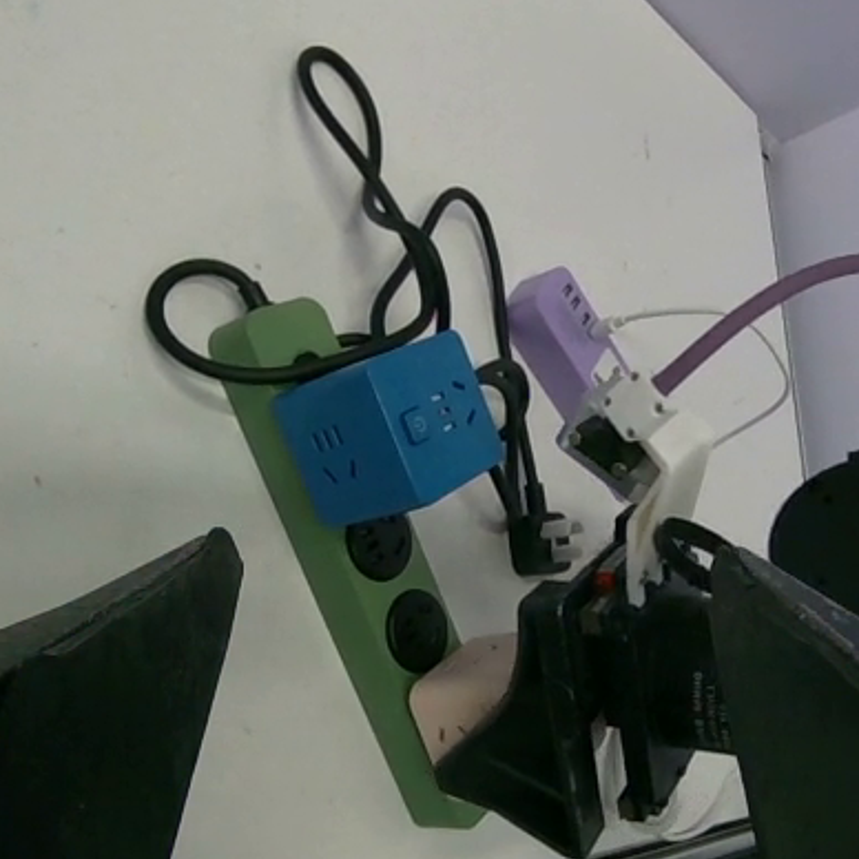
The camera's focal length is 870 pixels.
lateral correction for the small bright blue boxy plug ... left: 4 cm
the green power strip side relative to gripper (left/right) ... left
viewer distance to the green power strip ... 36 cm
